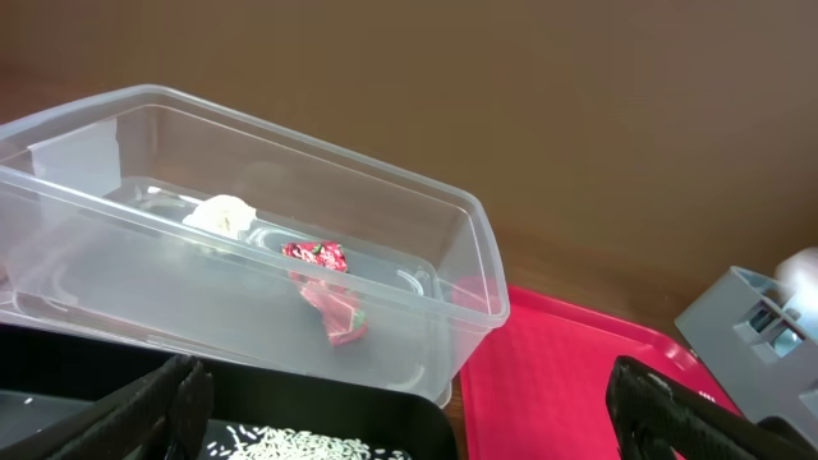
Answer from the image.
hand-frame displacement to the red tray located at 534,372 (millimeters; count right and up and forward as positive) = (113, -206, 208)
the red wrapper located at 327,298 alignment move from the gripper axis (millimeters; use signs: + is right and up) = (-47, -67)
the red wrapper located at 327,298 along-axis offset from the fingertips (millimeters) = 126
